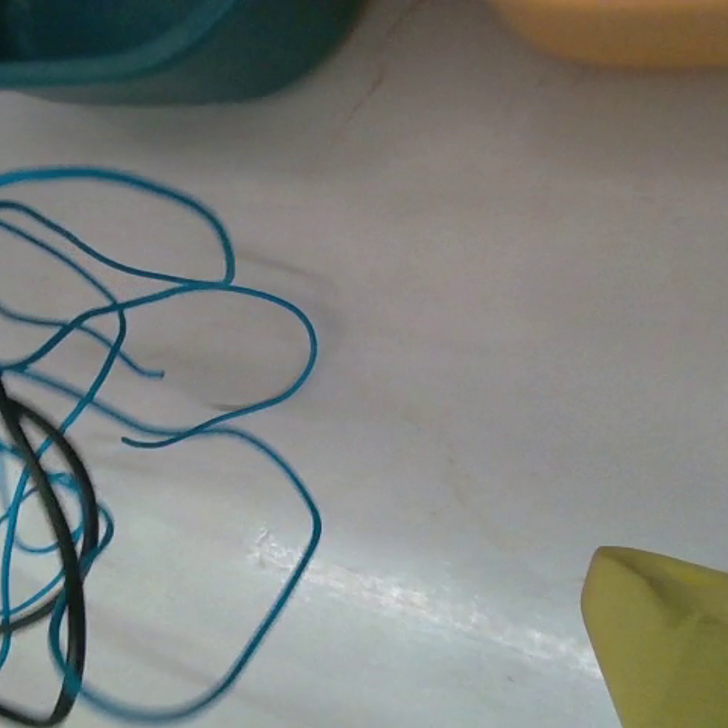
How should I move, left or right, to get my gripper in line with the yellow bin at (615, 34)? right
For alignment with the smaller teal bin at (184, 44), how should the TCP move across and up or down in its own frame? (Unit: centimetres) 2.2 cm left, 7.6 cm up
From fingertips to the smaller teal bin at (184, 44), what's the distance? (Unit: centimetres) 10.5 cm
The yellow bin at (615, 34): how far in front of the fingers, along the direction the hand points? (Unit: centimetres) 5.7 cm
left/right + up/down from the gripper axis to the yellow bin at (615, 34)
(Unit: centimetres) 6.0 cm right, 7.8 cm up
